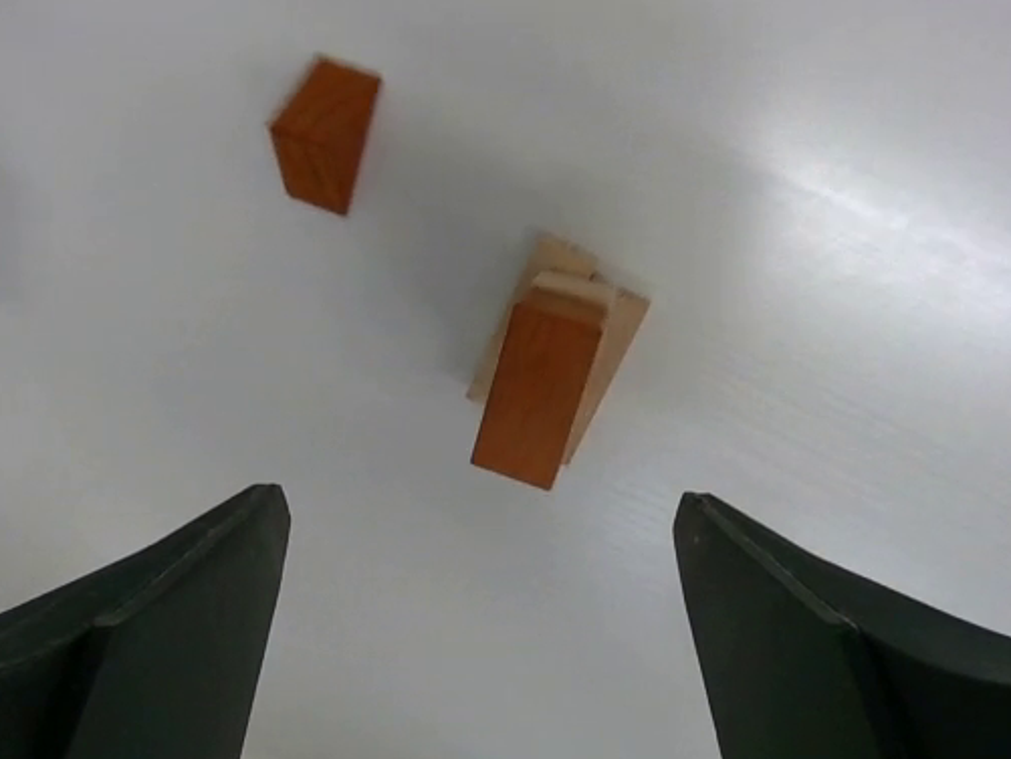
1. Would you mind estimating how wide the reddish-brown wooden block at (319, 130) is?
3.5 cm.
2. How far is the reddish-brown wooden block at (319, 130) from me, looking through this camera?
30.1 cm.
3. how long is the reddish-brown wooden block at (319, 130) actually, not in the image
5.6 cm.
